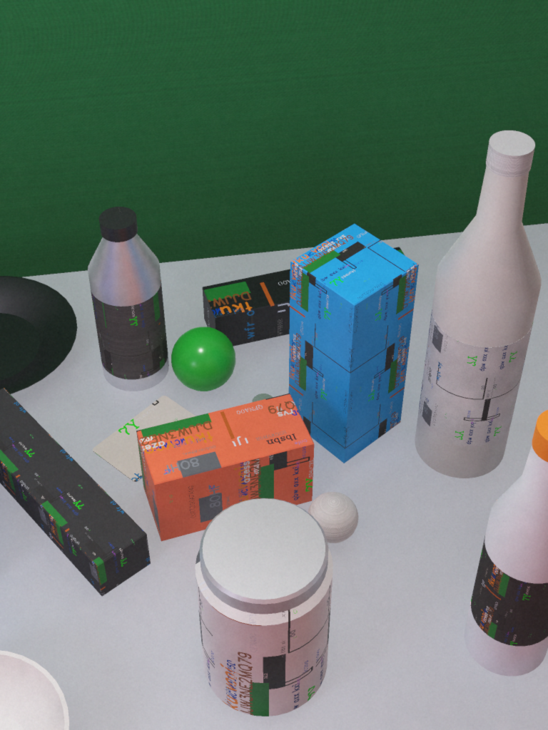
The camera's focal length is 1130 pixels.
Compute the depth difference, the box near 68,502 minus the jar near 264,606. I need it in centimetres. 17.9 cm
Tell which is farther away: the spot at 509,402 or the spot at 275,505. the spot at 509,402
From the camera's point of view, how much farther is the spot at 155,226 than the spot at 260,279 in centimetres? 19.5 cm
Which is nearer to the camera, would you say: the bottle near 481,323 or the spot at 18,349? the bottle near 481,323
What's the depth of the spot at 286,353 in this frame in centimetres? 103.5 cm
How far away does the spot at 227,629 sit from the point where this was shot in centimetres? 70.7 cm
What's the 3D distance the box near 68,502 to the jar near 264,606 in centimetres? 23.8 cm
